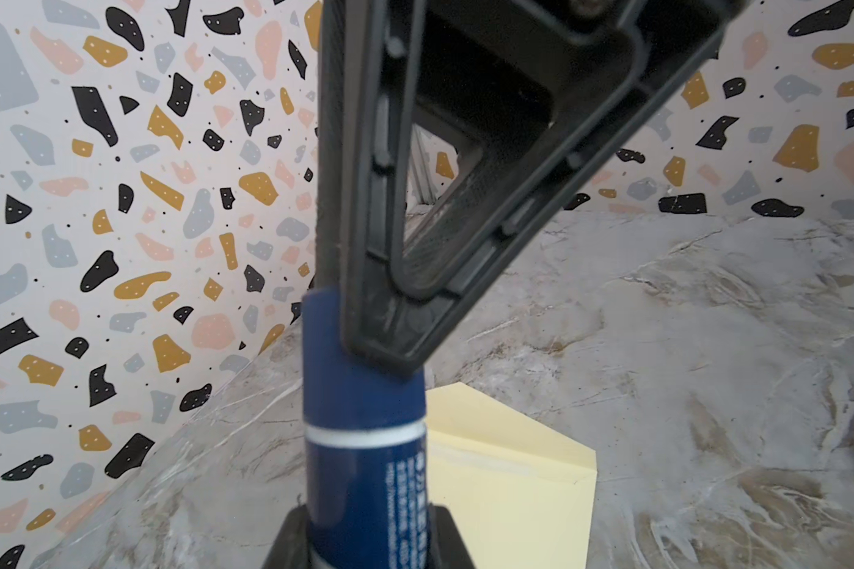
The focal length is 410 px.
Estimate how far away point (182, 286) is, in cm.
54.5
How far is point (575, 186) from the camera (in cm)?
7.7
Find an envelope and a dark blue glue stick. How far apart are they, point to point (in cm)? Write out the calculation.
Envelope: at (510, 474), depth ~ 35.1 cm
Dark blue glue stick: at (384, 540), depth ~ 7.0 cm
Gap in the image plane ~ 15.2 cm
Depth gap = 35.1 - 7.0 = 28.1 cm
Total distance = sqrt(gap in the image plane**2 + depth gap**2) = sqrt(15.2**2 + 28.1**2) = 31.9 cm
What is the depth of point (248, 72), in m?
0.56
